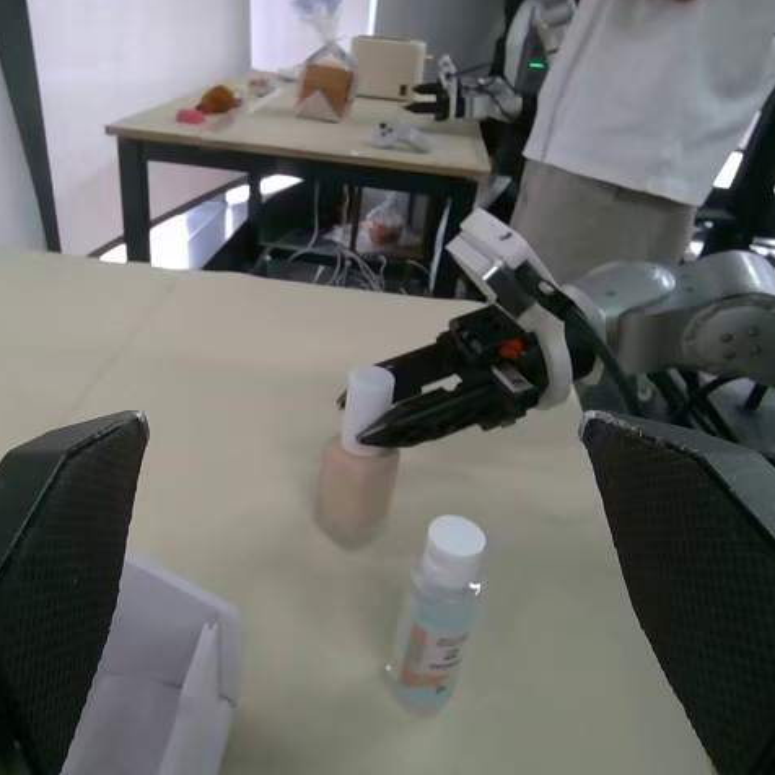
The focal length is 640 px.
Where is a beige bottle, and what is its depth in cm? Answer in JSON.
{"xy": [359, 474], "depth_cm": 37.0}
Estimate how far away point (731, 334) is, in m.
0.351
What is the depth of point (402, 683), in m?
0.305
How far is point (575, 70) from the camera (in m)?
0.966
